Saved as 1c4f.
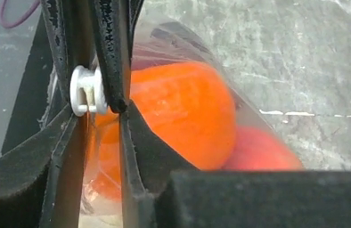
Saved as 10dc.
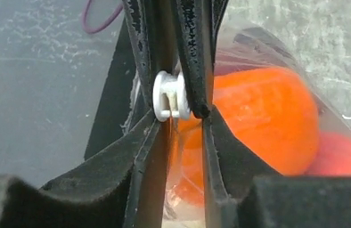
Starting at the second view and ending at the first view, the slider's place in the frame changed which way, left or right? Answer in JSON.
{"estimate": "left"}
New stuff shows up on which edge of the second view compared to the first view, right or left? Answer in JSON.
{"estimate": "left"}
